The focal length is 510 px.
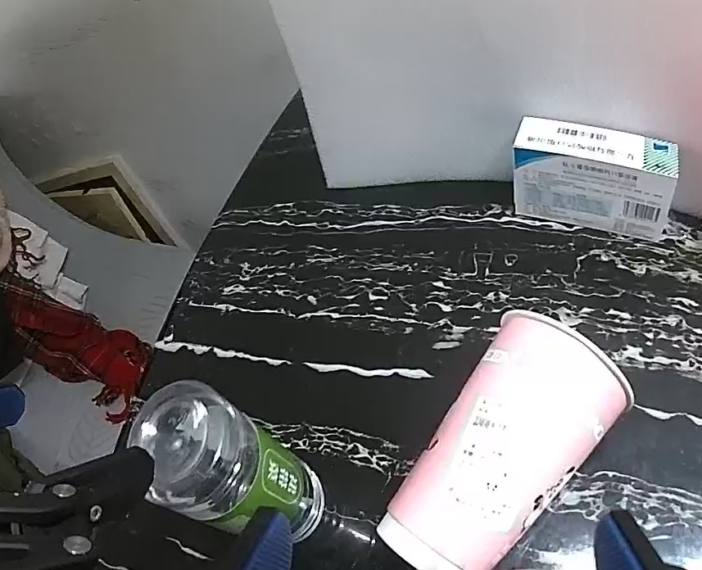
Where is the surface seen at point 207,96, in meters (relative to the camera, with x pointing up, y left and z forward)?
(0.291, 0.224, 0.711)

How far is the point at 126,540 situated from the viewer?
0.32 metres

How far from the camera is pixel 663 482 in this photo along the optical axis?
0.24 meters

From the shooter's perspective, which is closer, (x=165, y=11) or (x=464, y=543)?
(x=464, y=543)

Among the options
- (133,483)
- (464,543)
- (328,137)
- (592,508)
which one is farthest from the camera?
(328,137)

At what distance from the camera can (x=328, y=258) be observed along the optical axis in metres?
0.42

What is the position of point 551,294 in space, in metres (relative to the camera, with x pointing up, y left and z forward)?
(-0.004, -0.141, 0.337)

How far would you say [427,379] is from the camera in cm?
32.5

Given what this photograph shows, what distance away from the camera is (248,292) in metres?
0.42

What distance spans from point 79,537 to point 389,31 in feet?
1.13

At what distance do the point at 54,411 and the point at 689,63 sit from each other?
3.140 feet

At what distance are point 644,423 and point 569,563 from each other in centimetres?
10.0

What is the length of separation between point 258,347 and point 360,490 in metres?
0.14

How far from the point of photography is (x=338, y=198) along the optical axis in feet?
1.50

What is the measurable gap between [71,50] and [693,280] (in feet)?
2.95

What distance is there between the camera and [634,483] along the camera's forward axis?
24.4 centimetres

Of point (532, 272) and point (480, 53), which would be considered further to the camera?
point (532, 272)

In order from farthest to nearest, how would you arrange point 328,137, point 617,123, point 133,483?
point 328,137 → point 617,123 → point 133,483

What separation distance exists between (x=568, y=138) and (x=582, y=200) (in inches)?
1.94

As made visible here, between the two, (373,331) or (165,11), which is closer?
(373,331)

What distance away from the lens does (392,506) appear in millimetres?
233

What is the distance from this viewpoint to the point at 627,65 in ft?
0.91

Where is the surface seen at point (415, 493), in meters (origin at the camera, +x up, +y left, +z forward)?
(-0.099, -0.029, 0.225)
